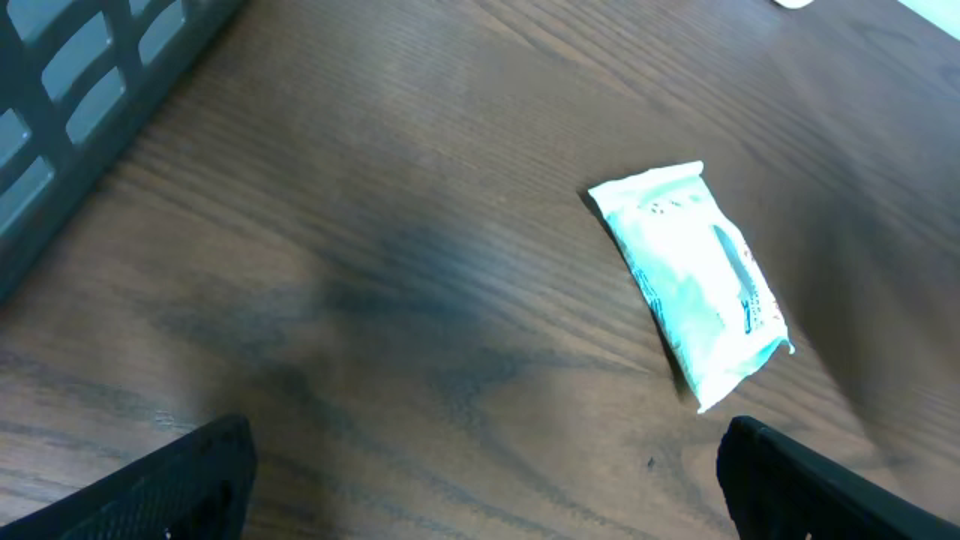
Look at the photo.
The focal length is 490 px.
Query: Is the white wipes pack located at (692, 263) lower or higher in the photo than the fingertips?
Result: higher
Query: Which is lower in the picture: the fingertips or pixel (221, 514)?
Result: pixel (221, 514)
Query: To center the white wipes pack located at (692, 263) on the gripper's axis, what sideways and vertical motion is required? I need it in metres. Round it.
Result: 0.11 m to the right, 0.03 m down
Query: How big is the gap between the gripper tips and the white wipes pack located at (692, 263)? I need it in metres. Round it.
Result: 0.19 m
